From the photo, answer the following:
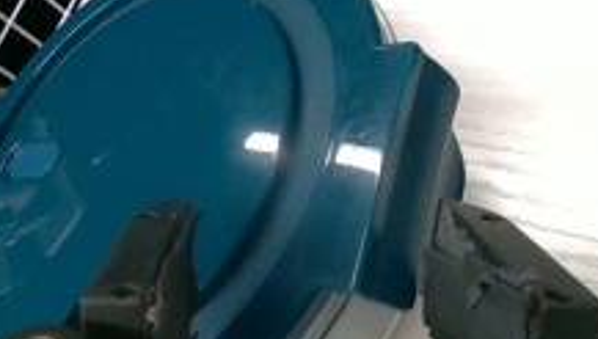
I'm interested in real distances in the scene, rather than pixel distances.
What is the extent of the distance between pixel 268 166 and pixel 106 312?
0.183 feet

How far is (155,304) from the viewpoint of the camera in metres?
0.07

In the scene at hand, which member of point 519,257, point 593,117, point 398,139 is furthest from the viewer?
point 593,117

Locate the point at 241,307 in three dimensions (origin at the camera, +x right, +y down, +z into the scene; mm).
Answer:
(-10, 24, 101)

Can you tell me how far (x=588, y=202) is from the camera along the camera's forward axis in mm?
339

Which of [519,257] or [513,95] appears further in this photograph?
[513,95]

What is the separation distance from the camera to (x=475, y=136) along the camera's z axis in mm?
402

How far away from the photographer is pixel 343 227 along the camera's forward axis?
0.10 metres

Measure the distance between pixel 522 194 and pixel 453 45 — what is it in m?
0.14

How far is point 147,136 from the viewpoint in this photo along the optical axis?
0.513 feet

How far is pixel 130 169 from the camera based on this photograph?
0.15m

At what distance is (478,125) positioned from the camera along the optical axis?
0.41m

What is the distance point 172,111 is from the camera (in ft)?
0.51

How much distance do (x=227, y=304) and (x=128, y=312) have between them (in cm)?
4.1

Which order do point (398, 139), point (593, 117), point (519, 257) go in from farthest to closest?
point (593, 117) > point (398, 139) > point (519, 257)

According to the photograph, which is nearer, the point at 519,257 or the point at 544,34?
the point at 519,257

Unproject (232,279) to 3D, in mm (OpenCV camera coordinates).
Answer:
(-12, 20, 107)

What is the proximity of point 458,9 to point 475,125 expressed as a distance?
10.5 centimetres

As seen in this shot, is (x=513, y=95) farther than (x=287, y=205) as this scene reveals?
Yes

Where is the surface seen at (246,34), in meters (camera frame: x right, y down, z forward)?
(-0.013, -0.032, 0.145)

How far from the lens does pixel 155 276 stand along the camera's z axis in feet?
0.23

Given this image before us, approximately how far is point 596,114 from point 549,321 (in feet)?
1.12
